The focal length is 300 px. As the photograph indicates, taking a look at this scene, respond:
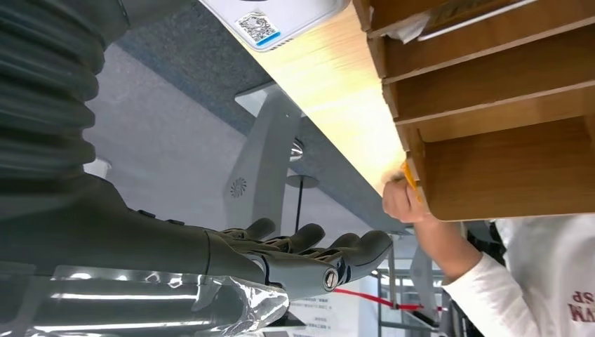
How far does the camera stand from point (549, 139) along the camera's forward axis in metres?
0.193

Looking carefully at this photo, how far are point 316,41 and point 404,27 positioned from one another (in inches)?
4.97

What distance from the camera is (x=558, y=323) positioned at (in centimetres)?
63.6

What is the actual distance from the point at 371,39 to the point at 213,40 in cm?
128.1

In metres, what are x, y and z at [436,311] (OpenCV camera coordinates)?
(1.349, 1.335, 2.883)

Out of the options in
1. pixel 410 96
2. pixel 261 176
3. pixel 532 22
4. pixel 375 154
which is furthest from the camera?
pixel 261 176

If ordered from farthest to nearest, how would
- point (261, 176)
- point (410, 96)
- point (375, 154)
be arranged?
point (261, 176)
point (375, 154)
point (410, 96)

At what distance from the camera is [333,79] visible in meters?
0.300

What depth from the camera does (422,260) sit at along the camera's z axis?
3093 millimetres

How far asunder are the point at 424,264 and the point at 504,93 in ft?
10.875

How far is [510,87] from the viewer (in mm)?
146

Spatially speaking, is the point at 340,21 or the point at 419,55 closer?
the point at 419,55

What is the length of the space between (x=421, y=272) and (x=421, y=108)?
3.304m

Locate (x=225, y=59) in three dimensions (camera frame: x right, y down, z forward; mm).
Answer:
(-322, -514, 1365)

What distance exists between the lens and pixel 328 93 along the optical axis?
0.318m

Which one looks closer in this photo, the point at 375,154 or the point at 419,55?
the point at 419,55

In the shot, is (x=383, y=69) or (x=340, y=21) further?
(x=340, y=21)

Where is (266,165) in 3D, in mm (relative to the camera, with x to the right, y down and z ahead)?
(-128, -31, 1284)

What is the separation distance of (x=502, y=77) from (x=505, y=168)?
7.6 cm

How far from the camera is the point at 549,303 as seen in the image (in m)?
0.654

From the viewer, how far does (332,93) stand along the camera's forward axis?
31.9 cm

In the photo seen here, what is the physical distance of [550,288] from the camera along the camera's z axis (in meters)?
0.664
